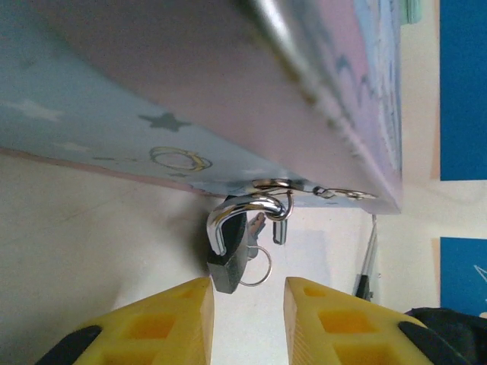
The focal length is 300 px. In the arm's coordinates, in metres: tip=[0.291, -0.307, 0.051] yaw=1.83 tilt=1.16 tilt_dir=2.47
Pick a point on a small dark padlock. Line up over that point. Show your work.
Small dark padlock: pixel (227, 268)
Spot straight below the gripper: (166, 280)
Gap right in the picture ≈ 0.011 m
Gap up in the picture ≈ 0.004 m
Picture right, in the arm's axes = (cos(yaw), sin(yaw)) = (cos(1.83), sin(1.83)) = (-0.256, 0.967)
Picture up, in the arm's axes = (-sin(yaw), cos(yaw)) = (-0.967, -0.256)
Move = gap right × picture right + gap up × picture up = 0.011 × (-0.256, 0.967) + 0.004 × (-0.967, -0.256) = (-0.007, 0.010) m
New position = tip + move = (0.291, -0.307) + (-0.007, 0.010) = (0.284, -0.297) m
Length of the move = √((-0.007)² + 0.010²) = 0.012 m
Lined up before the move (within 0.02 m)? 0.012 < 0.02, so yes
